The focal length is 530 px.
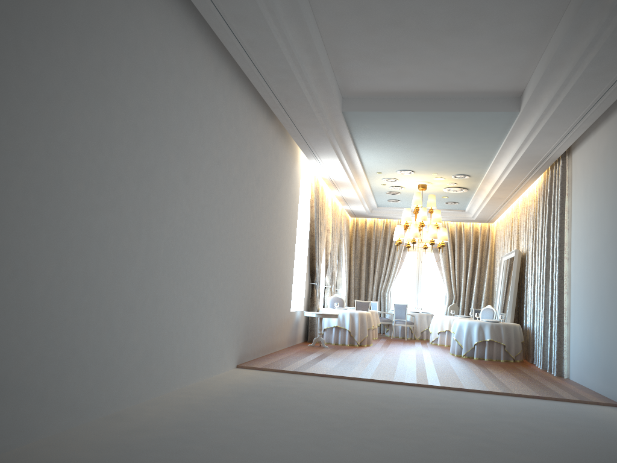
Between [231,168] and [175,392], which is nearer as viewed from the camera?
[175,392]

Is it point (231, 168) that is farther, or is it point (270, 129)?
point (270, 129)

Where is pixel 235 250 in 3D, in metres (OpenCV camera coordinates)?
(-1.07, 0.28, 7.89)

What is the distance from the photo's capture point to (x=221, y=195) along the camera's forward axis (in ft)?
23.6

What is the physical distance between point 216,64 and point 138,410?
13.9 ft

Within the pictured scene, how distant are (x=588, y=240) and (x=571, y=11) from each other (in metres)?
4.29

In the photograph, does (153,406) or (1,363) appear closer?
(1,363)

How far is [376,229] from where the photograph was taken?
63.7 feet

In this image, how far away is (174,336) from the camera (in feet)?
19.6

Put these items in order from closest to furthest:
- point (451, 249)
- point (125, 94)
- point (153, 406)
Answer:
point (125, 94) → point (153, 406) → point (451, 249)

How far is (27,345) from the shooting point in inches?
146

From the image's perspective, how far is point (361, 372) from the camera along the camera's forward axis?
8.41 meters

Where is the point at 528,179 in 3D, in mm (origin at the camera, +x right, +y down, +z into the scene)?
(4919, -1164, 11935)

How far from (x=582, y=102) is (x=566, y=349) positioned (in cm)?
462

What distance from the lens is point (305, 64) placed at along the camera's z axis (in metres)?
7.19

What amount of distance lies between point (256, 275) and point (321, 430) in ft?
14.8

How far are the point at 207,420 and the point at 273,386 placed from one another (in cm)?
204

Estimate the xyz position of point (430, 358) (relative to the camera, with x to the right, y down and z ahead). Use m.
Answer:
(2.59, 2.69, 11.35)

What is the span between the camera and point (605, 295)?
7889 mm

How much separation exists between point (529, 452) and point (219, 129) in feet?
16.7

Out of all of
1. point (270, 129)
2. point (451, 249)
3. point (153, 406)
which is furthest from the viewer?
point (451, 249)

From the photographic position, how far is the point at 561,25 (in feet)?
20.5

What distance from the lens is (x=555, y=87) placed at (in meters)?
7.32
